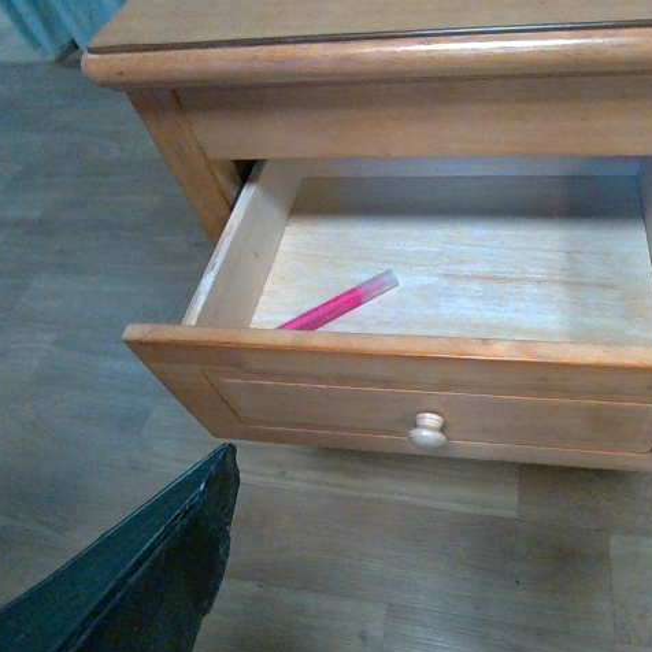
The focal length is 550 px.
Input: If we only count the gripper's forward direction, how far is the pink marker at column 339, row 300 from the fingertips? Answer in centimeters.
Output: About 32.5 centimeters.
Input: Is the pink marker at column 339, row 300 on the left or right of the gripper as seen in the photo?
Output: Left.
